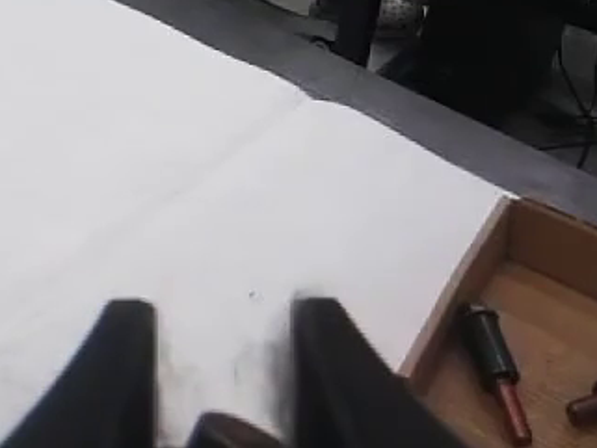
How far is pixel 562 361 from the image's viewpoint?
484 millimetres

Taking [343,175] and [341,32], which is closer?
[343,175]

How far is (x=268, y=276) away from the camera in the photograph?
49.3 centimetres

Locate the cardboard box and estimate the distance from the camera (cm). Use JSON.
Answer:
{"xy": [547, 251], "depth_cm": 51.7}

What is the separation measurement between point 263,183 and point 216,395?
155mm

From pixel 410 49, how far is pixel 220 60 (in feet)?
4.100

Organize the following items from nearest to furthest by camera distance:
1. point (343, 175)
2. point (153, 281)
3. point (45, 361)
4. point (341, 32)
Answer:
point (45, 361), point (153, 281), point (343, 175), point (341, 32)

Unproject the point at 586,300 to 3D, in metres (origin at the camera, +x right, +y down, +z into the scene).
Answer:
(0.154, 0.039, 0.517)

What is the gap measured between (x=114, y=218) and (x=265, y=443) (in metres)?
0.397

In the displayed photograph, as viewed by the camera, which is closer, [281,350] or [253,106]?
[281,350]

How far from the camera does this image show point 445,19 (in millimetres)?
1726

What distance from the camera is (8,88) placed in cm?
57.7

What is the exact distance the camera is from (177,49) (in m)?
0.643

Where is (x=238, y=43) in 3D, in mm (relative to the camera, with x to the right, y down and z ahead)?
(-44, -133, 665)

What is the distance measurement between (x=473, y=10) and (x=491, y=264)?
126.4 centimetres

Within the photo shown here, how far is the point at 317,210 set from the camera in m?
0.538

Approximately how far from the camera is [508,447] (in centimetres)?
44.0

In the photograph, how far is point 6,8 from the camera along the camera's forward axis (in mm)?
648
